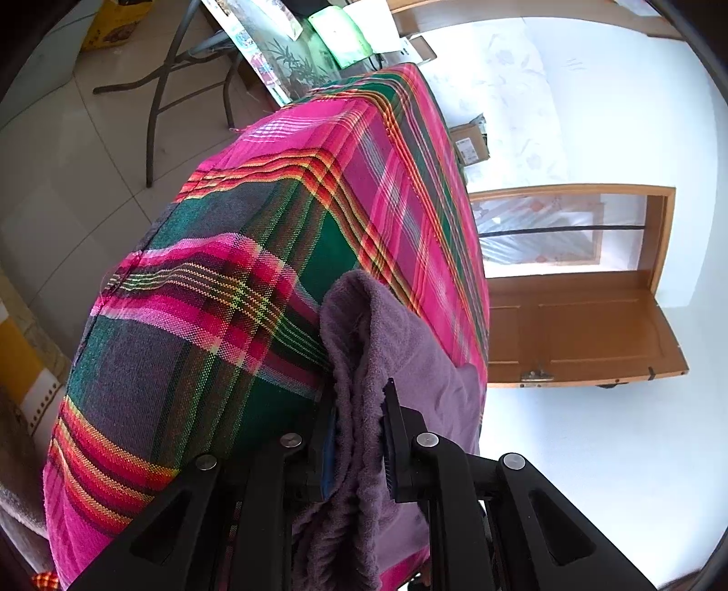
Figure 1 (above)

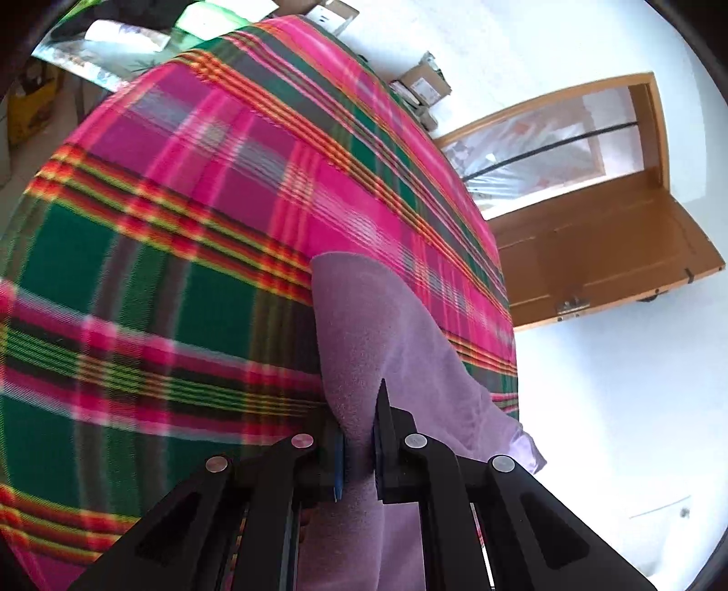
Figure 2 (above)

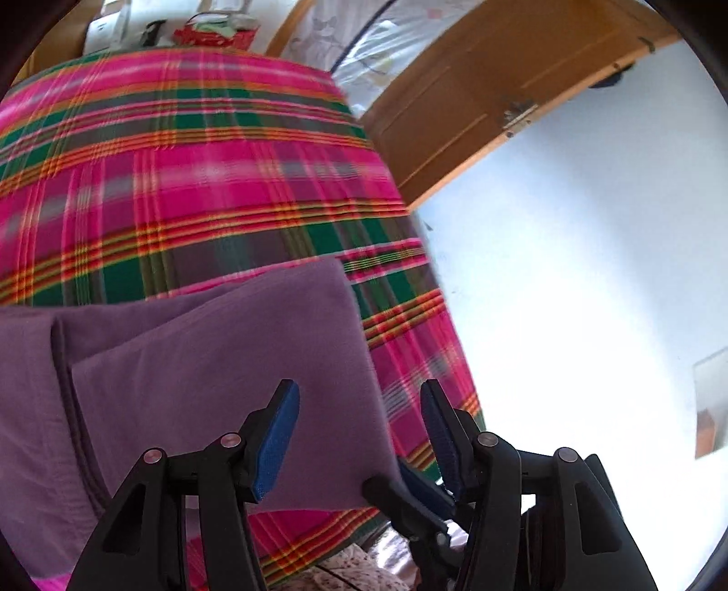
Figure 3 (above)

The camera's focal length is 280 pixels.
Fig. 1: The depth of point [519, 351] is 1428 millimeters.
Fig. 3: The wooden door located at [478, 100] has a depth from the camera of 858 millimeters.
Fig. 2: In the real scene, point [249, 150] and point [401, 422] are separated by 169 millimeters, point to point.
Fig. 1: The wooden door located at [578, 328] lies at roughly 1347 millimeters from the camera.
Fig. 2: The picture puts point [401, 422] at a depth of 94 millimeters.
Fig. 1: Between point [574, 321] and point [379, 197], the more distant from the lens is point [574, 321].
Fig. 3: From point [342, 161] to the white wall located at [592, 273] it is 1102 millimeters.
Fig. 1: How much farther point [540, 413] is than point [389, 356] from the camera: 1238 millimeters.
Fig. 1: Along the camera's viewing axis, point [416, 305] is 230 millimeters out.
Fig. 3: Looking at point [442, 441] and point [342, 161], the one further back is point [342, 161].
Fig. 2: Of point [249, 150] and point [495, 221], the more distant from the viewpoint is point [495, 221].
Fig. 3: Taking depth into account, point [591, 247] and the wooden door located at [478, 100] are 770 millimeters apart.
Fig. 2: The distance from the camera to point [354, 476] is 90 millimeters.
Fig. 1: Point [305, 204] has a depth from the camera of 109 millimeters.
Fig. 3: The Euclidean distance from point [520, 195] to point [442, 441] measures 1310 millimeters.
